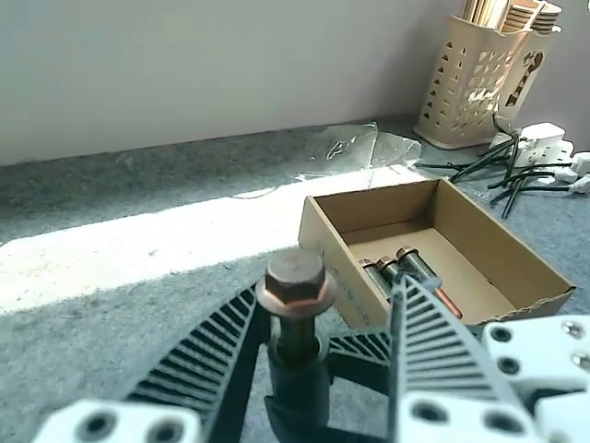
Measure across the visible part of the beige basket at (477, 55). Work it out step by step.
Actual span ~ 15.5 cm
Edge pixels: (460, 147), (497, 31)
Span in the image = sqrt((497 - 460)**2 + (147 - 31)**2) = 122 px
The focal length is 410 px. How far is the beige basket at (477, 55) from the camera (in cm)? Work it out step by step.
Distance from the camera = focal length * actual span / span in the image = 410 * 15.5 / 122 = 52.1 cm
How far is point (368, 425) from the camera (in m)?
0.254
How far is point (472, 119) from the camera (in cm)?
57.2
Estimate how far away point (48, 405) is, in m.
0.238
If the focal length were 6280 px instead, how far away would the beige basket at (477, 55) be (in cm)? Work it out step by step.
Distance from the camera = focal length * actual span / span in the image = 6280 * 15.5 / 122 = 797.9 cm
